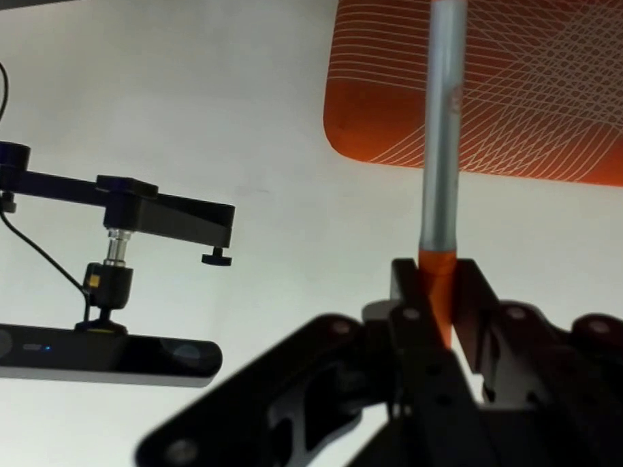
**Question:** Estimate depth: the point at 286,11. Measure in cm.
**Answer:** 103.0 centimetres

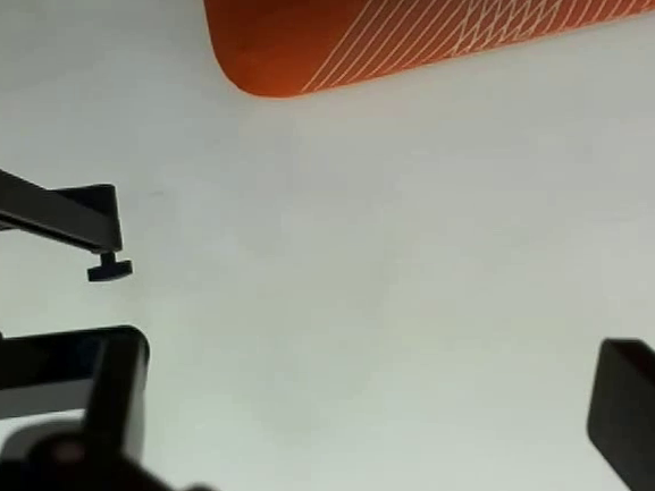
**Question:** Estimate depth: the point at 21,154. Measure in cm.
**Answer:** 108.2 centimetres

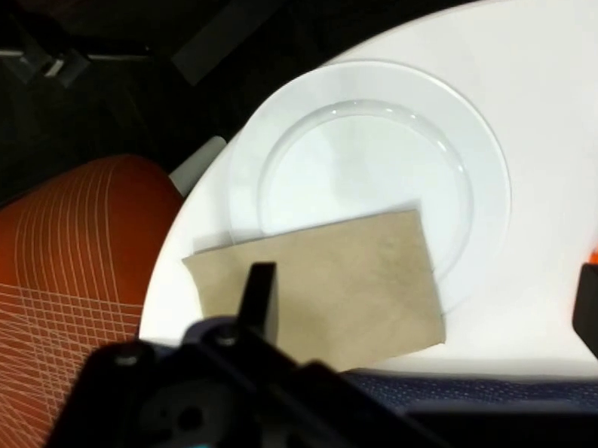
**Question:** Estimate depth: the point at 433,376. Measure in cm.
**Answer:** 38.4 centimetres

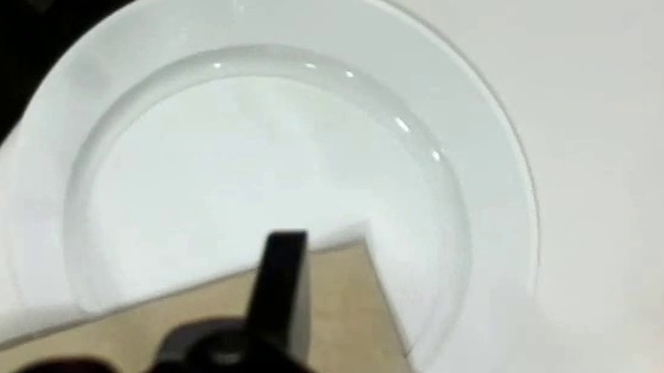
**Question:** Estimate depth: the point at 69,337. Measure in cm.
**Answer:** 31.7 centimetres

